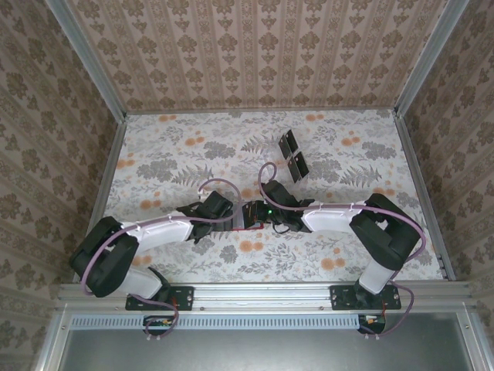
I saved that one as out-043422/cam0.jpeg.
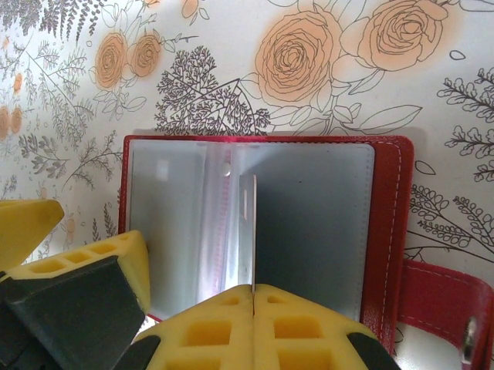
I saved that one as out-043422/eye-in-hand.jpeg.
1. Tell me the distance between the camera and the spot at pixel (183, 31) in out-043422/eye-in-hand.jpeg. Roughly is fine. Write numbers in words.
Seventeen centimetres.
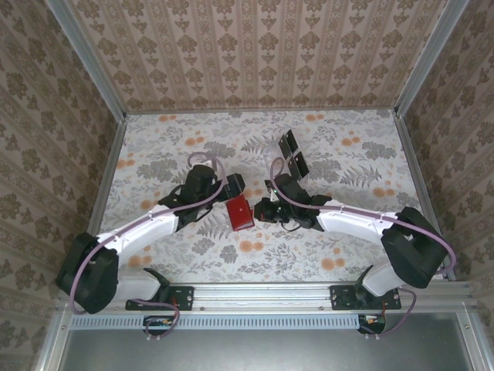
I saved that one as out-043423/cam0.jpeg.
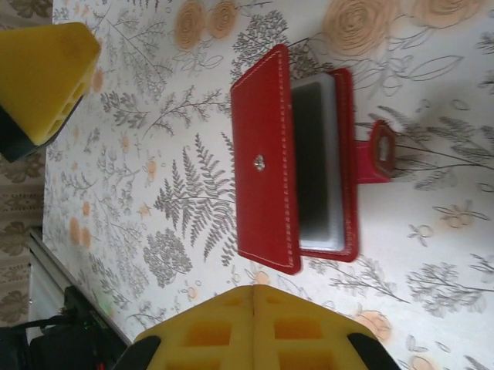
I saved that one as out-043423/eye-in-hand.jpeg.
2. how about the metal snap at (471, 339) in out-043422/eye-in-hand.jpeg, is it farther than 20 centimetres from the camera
No.
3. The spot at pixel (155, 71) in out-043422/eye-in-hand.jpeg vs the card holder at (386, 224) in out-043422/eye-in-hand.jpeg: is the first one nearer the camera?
No.
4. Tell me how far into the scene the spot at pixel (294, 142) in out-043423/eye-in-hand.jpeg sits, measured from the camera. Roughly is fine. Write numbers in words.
Seventeen centimetres.
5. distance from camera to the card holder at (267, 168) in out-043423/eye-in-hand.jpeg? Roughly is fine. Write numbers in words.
Fifteen centimetres.
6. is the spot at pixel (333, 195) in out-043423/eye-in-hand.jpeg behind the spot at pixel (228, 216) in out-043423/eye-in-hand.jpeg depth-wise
No.
